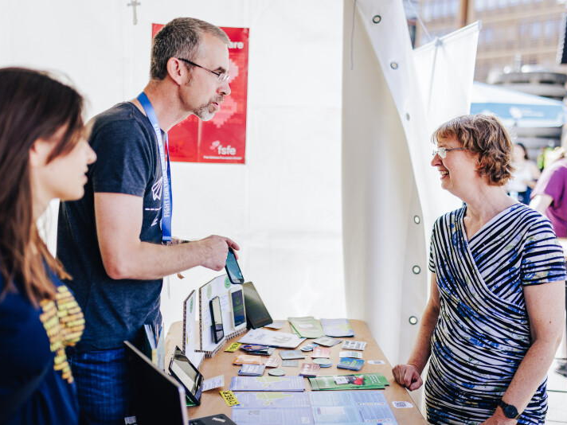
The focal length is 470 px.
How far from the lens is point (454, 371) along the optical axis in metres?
1.43

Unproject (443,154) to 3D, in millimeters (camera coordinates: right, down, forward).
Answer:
(515, -189, 1505)

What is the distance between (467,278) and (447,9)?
61.4 m

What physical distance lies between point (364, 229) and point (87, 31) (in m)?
1.51

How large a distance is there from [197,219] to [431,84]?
1.30m

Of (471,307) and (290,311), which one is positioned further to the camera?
(290,311)

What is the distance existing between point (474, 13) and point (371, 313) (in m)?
57.2

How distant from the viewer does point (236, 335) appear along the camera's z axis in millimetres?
1848

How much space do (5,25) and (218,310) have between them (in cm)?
156

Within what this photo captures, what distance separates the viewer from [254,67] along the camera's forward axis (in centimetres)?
221

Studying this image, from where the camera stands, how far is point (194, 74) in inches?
54.9

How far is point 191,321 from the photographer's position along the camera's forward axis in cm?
151

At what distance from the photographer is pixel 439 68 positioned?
7.24ft

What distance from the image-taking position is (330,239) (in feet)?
7.70

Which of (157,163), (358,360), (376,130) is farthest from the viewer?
(376,130)

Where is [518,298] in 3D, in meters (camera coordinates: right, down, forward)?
(0.67, 0.24, 1.32)

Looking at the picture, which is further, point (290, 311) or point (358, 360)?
point (290, 311)

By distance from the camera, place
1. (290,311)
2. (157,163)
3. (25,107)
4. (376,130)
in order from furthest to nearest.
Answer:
(290,311)
(376,130)
(157,163)
(25,107)

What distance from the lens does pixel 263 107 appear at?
225cm

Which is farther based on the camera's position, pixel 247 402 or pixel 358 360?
pixel 358 360

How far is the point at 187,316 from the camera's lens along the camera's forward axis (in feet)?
4.79

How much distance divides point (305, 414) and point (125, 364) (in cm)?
49

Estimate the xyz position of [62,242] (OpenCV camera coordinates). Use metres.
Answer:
(-0.58, 0.08, 1.25)
